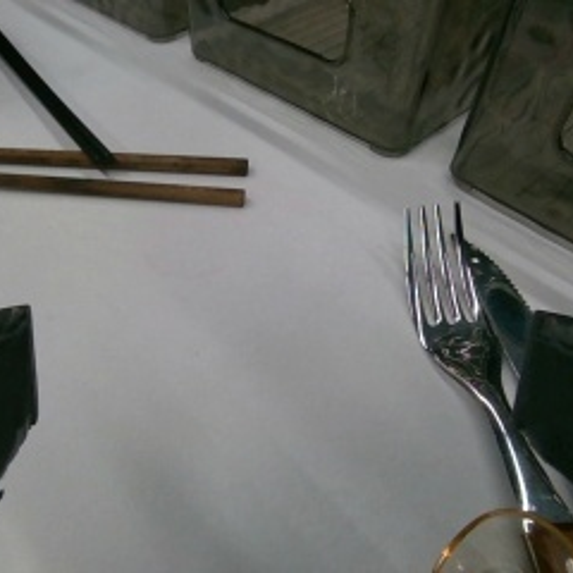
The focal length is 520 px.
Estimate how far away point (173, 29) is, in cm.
31.5
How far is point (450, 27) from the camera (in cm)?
19.5
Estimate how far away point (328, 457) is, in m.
0.145
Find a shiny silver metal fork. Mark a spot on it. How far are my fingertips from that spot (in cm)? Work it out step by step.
Where the fingertips would meet: at (262, 316), depth ≈ 11.2 cm
Shiny silver metal fork: at (459, 340), depth ≈ 16.5 cm
Forward = object depth - fingertip depth = 16.5 - 11.2 = 5.3 cm
Right of the fingertips ≈ 6.7 cm
Down from the fingertips ≈ 1.1 cm
Straight-line distance = sqrt(forward^2 + right^2 + down^2) = sqrt(5.3^2 + 6.7^2 + 1.1^2) = 8.6 cm
